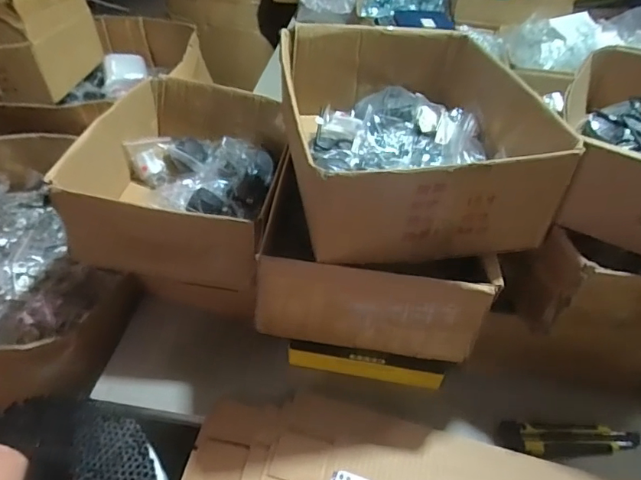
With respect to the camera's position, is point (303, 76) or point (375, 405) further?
point (303, 76)

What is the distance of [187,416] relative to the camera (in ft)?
2.022

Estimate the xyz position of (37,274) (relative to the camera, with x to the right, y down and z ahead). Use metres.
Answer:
(-0.437, 0.054, 0.749)

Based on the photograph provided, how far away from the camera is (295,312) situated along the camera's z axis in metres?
0.535

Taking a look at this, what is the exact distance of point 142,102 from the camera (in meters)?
0.753

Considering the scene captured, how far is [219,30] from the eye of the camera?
1.798m

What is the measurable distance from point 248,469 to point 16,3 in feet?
3.169

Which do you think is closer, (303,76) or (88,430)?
(88,430)

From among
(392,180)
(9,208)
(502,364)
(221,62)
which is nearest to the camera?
(392,180)

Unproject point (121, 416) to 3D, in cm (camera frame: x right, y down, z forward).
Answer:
(-25.0, 22.1, 60.8)

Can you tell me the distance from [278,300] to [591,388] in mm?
418

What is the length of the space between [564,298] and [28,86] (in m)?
1.083

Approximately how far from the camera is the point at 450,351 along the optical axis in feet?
1.779

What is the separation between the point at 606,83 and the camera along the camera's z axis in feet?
2.232

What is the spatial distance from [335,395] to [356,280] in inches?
7.07

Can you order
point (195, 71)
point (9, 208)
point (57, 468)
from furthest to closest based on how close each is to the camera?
point (195, 71) → point (9, 208) → point (57, 468)

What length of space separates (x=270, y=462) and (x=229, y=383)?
128 millimetres

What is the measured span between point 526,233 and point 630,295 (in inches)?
6.33

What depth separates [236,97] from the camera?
31.59 inches

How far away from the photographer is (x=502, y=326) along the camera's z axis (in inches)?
24.42

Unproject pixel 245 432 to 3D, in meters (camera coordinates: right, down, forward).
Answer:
(-0.090, 0.232, 0.583)

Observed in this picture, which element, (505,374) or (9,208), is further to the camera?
(9,208)

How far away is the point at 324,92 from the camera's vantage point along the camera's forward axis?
2.272ft
